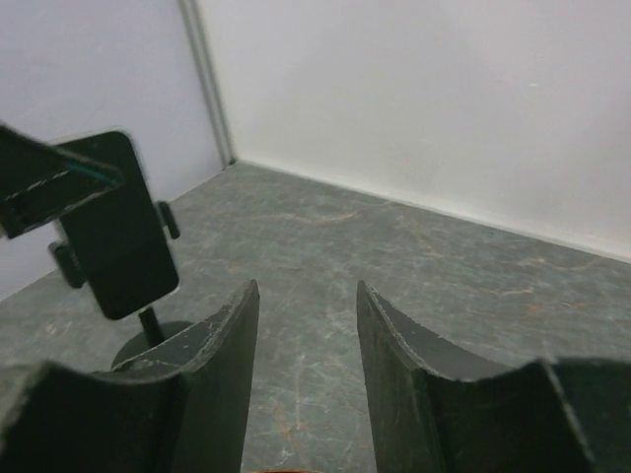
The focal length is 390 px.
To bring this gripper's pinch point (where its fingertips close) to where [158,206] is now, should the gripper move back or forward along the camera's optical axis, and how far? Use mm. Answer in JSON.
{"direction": "forward", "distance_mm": 174}

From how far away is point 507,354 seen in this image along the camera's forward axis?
39.4 centimetres

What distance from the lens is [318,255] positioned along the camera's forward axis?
55.9 cm

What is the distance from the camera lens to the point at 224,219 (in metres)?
0.67

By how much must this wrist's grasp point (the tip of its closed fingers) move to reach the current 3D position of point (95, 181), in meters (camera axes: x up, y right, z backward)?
(0.061, -0.156, -0.128)

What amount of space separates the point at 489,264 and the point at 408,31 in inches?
13.30

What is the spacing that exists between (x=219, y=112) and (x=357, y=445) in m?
0.72

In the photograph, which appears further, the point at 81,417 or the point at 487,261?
the point at 487,261

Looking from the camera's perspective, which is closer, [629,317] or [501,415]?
[501,415]

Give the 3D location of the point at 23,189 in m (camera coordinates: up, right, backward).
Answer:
(0.030, -0.182, -0.239)

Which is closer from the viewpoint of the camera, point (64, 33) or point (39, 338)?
point (39, 338)

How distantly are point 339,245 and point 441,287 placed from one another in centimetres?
15.9

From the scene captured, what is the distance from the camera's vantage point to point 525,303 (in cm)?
44.5

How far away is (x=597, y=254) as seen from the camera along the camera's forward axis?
494 millimetres

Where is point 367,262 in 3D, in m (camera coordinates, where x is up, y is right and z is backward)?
(-0.035, 0.074, -0.535)

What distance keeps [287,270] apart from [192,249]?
17.0 centimetres

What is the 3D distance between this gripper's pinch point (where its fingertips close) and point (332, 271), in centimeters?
38.1

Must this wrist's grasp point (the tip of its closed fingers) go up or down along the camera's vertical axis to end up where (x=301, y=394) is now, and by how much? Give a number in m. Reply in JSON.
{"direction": "down", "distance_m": 0.137}

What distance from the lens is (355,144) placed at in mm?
680

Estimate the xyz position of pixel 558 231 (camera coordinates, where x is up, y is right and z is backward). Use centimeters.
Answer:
(0.9, 34.4, -53.7)

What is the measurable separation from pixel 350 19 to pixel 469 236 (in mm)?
366

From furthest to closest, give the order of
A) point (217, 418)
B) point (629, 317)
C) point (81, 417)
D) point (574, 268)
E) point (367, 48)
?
point (367, 48)
point (574, 268)
point (629, 317)
point (217, 418)
point (81, 417)

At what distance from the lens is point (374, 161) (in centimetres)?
67.5

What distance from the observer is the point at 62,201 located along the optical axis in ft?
0.85

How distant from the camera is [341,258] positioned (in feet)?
1.79

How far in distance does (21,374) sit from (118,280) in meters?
0.31

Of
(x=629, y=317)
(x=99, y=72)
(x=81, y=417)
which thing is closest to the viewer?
(x=81, y=417)
